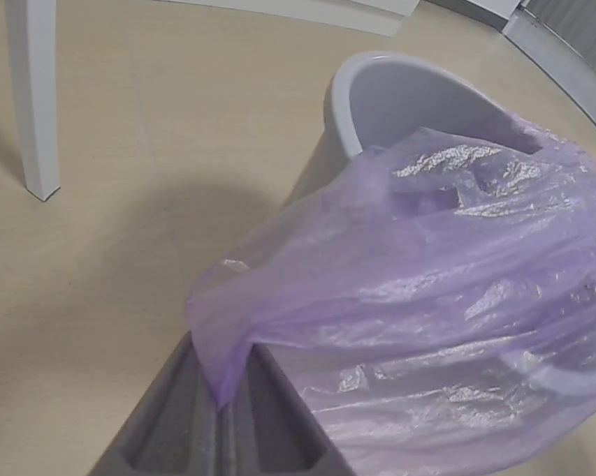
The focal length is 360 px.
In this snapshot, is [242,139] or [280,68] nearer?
[242,139]

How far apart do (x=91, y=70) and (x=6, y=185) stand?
0.23 m

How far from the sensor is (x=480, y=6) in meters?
1.78

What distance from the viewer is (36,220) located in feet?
0.95

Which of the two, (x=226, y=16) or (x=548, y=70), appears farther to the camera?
(x=548, y=70)

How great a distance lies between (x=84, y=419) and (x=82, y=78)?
41.3 cm

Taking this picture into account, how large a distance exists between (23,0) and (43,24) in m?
0.02

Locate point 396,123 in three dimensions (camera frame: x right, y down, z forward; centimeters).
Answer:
(7.8, -8.5, 27.1)

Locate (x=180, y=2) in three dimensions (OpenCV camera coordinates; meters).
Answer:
(-0.228, -0.478, 0.605)

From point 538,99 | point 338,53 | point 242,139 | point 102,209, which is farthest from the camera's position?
point 538,99

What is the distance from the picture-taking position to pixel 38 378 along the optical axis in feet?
0.78

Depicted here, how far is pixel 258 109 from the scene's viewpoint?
0.52 meters

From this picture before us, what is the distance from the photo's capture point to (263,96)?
54.2cm

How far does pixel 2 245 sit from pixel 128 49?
0.37 m

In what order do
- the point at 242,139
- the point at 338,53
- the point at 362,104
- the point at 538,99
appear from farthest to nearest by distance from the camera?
the point at 538,99
the point at 338,53
the point at 242,139
the point at 362,104

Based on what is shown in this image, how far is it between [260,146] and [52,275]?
1.008ft

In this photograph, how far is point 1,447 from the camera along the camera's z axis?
0.20m

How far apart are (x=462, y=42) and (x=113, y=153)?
4.997 ft

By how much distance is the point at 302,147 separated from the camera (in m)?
0.52

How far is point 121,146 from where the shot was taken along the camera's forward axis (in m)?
0.38

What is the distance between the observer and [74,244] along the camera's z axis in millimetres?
298

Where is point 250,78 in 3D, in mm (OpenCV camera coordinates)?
(-73, -262, 555)

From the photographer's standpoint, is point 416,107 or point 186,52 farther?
point 186,52
